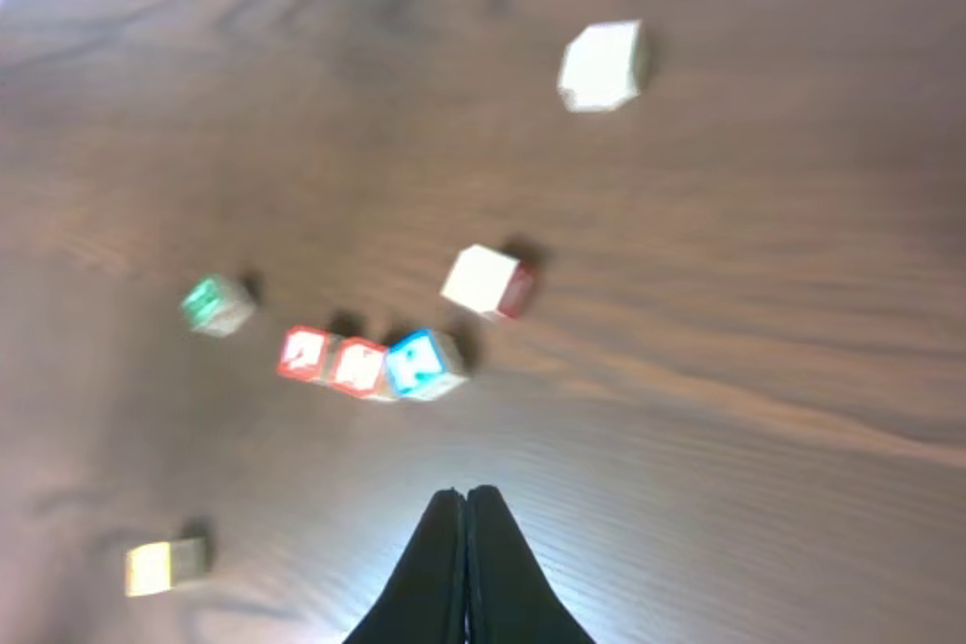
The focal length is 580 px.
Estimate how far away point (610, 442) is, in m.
0.30
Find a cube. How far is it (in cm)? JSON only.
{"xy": [219, 306], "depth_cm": 41.1}
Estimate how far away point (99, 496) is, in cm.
47.0
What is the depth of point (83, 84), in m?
0.63
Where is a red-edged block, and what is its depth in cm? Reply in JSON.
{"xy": [310, 342], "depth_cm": 36.2}
